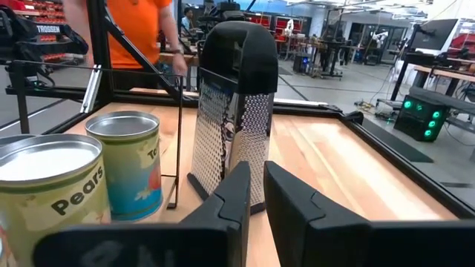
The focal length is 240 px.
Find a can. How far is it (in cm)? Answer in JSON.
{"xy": [129, 188], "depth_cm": 22.7}
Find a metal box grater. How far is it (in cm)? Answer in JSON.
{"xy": [234, 107], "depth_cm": 27.4}
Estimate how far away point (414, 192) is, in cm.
42.1
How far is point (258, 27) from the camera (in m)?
0.26
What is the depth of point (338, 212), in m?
0.06
